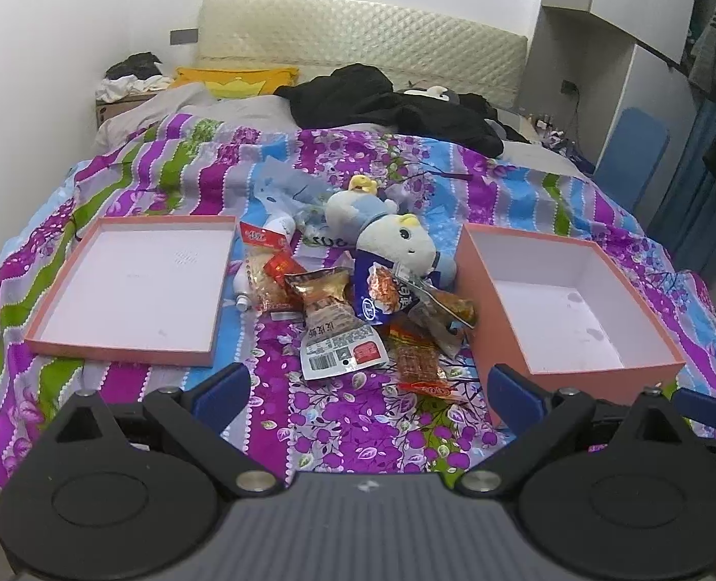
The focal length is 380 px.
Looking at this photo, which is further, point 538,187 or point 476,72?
point 476,72

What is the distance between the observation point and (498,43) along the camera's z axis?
170.4 centimetres

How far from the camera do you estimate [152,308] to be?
0.541 m

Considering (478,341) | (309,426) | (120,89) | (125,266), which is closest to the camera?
(309,426)

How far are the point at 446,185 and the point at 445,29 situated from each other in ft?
4.669

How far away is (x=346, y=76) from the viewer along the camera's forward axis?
1.141 m

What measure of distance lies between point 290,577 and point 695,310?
1078 mm

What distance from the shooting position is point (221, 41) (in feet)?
5.341

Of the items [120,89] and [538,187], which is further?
[120,89]

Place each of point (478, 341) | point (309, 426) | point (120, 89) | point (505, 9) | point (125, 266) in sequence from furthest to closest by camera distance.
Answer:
point (505, 9)
point (120, 89)
point (125, 266)
point (478, 341)
point (309, 426)

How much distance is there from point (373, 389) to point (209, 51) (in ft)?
6.630

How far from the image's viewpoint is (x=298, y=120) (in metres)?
1.076

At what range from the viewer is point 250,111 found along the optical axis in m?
1.094

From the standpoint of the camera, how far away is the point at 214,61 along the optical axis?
66.73 inches

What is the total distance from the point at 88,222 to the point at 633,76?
7.860 ft

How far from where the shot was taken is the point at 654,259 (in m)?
0.830

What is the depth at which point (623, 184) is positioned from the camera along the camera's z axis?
5.181ft

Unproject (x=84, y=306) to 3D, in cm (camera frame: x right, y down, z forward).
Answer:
(-45.3, 3.0, 51.4)

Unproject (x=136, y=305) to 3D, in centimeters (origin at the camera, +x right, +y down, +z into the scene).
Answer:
(-35.5, 2.6, 53.8)

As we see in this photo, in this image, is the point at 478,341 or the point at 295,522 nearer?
the point at 295,522

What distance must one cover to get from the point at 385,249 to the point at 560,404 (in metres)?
0.533

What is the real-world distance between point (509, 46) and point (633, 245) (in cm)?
151.7

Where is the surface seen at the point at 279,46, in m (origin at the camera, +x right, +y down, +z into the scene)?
(-0.425, -1.278, 1.680)
